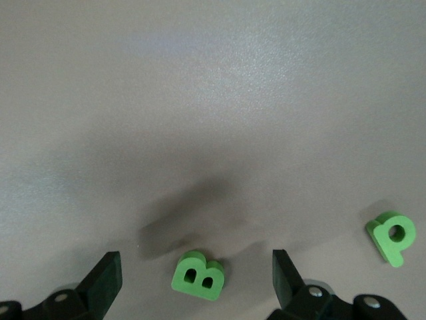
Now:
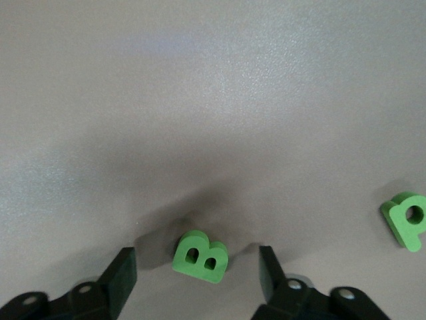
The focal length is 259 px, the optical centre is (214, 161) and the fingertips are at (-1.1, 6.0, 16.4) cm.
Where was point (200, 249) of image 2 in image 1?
[198, 269]
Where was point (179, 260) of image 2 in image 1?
[178, 280]
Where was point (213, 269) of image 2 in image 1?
[210, 287]
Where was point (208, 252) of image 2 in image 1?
[205, 272]
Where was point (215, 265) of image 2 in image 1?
[212, 284]
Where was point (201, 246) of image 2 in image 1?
[198, 266]
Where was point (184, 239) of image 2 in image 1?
[183, 260]
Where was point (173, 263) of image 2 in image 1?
[172, 281]
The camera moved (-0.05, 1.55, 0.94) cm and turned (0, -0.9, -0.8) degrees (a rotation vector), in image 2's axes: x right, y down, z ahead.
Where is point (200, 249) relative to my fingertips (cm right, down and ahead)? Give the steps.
Match in image 1: (198, 269)
Lens distortion: small
Without the rotation = (198, 269) rotated by (0, 0.9, 0.8) degrees = (201, 269)
Disparity in y = 269 - 249 = 20 px
Pixels from centre = 269 - 161 = 108 px
Depth = (focal length * move down - pixels from centre * move ahead) / disparity = (259 * 1.55 - 108 * 0.94) / 20 = (401.45 - 101.52) / 20 = 299.93 / 20 = 15.0 cm
Right of the camera = (x - centre x) * depth / focal length = (200 - 214) * 15.0 / 259 = -0.8 cm
Down from the camera = (y - centre y) * depth / focal length = (249 - 161) * 15.0 / 259 = 5.1 cm
Offset = (right, down, depth) - fingertips = (-0.8, 5.1, 15.0) - (-1.1, 6.0, 16.4) = (0.3, -0.9, -1.4) cm
Between the fingers? maybe
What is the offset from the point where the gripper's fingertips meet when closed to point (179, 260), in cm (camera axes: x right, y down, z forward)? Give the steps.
Match in image 1: (178, 280)
Lens distortion: small
Without the rotation = (178, 280) rotated by (0, 0.9, 0.8) degrees = (180, 279)
Disparity in y = 279 - 260 = 19 px
Pixels from centre = 279 - 161 = 118 px
Depth = (focal length * move down - pixels from centre * move ahead) / disparity = (259 * 1.55 - 118 * 0.94) / 19 = (401.45 - 110.92) / 19 = 290.53 / 19 = 15.3 cm
Right of the camera = (x - centre x) * depth / focal length = (179 - 214) * 15.3 / 259 = -2.1 cm
Down from the camera = (y - centre y) * depth / focal length = (260 - 161) * 15.3 / 259 = 5.8 cm
Offset = (right, down, depth) - fingertips = (-2.1, 5.8, 15.3) - (-1.1, 6.0, 16.4) = (-1.0, -0.2, -1.1) cm
Between the fingers? yes
